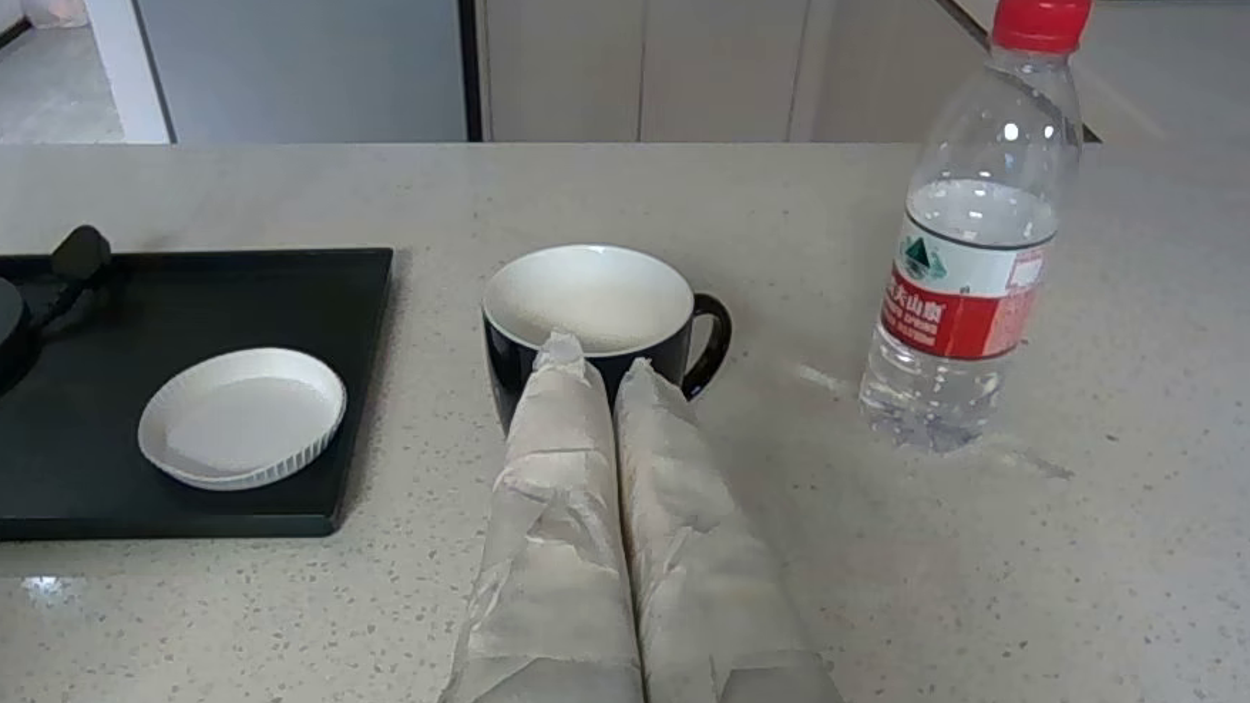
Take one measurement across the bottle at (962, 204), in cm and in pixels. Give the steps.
Real size ~ 5.7 cm
Edges: (910, 188), (1052, 233)
Size in the image = sqrt((1052 - 910)**2 + (233 - 188)**2) = 149 px
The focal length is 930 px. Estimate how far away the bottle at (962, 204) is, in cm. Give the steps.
Distance = focal length * real size / size in the image = 930 * 5.7 / 149 = 35.6 cm
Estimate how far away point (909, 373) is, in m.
0.422
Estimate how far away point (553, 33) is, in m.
1.751
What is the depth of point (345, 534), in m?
0.419
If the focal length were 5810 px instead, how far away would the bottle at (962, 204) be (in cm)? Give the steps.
Distance = focal length * real size / size in the image = 5810 * 5.7 / 149 = 222.3 cm
